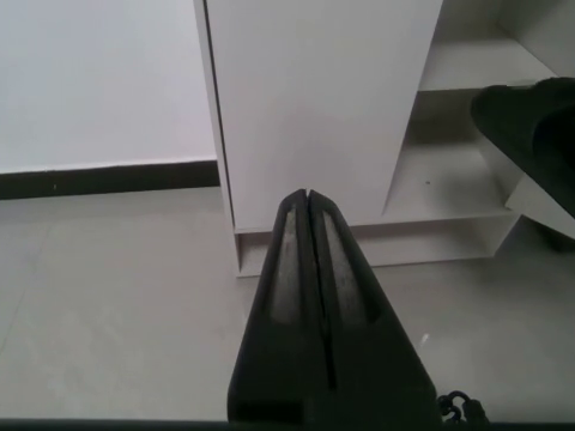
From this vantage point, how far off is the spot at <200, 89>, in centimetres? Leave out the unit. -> 65.4
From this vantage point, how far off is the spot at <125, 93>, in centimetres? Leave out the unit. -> 64.5
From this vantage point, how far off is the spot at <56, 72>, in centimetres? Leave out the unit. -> 60.8
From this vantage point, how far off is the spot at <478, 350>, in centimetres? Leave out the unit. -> 61.5
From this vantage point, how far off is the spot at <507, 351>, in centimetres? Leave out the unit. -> 61.6
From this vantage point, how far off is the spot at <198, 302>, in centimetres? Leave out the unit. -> 64.1
